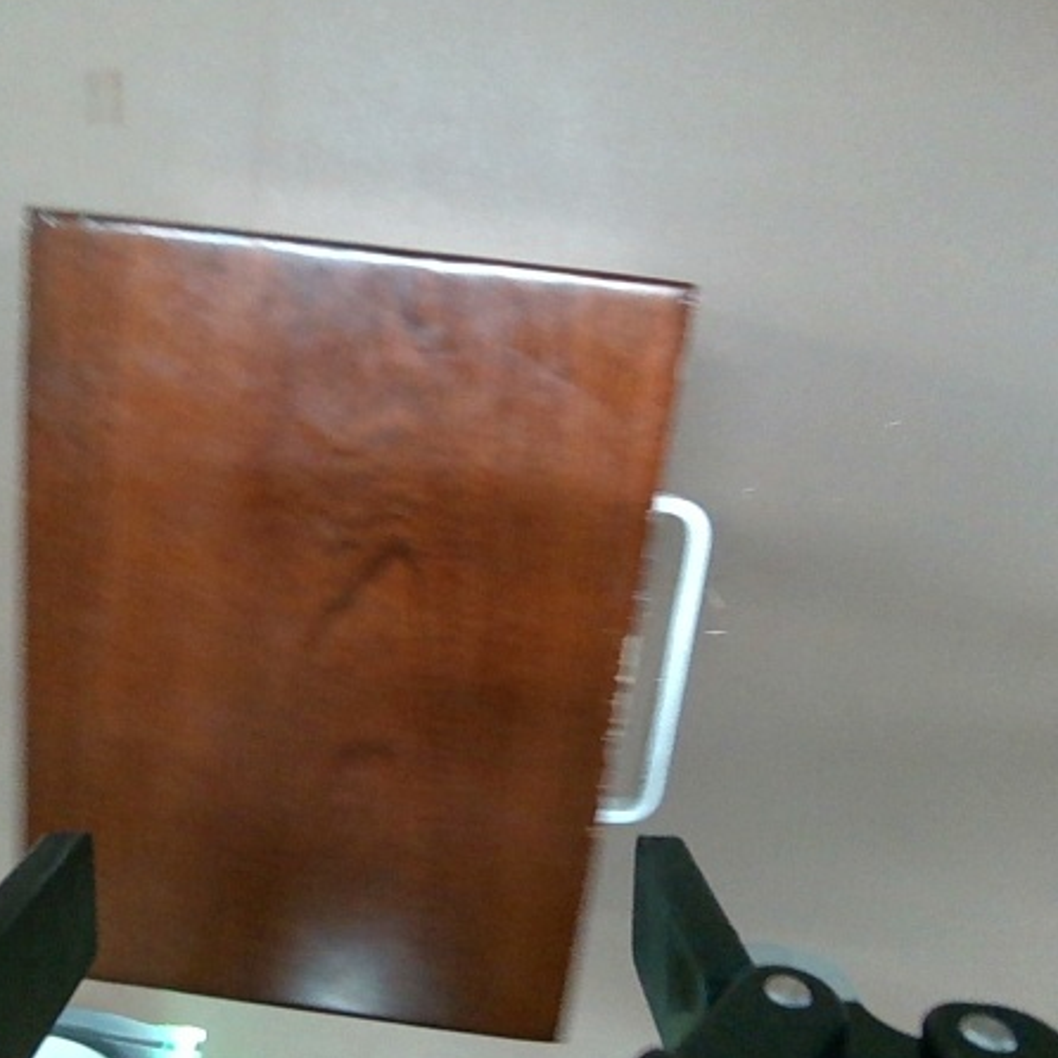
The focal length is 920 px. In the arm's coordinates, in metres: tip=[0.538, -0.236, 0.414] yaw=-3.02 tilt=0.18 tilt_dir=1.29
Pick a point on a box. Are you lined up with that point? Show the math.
Box: at (349, 617)
Where the gripper would land: (436, 533)
Gap right in the image ≈ -0.036 m
Gap up in the image ≈ -0.036 m
Image right, in the arm's axes = (cos(yaw), sin(yaw)) = (cos(-3.02), sin(-3.02)) = (-0.993, -0.121)
Image up, in the arm's axes = (-sin(yaw), cos(yaw)) = (0.121, -0.993)
Move = gap right × image right + gap up × image up = -0.036 × (-0.993, -0.121) + (-0.036) × (0.121, -0.993) = (0.031, 0.040) m
Goal = tip + move = (0.538, -0.236) + (0.031, 0.040) = (0.569, -0.196) m
Length of the move = √(0.031² + 0.040²) = 0.051 m
Lined up (within 0.02 m)? 0.051 ≥ 0.02, so no
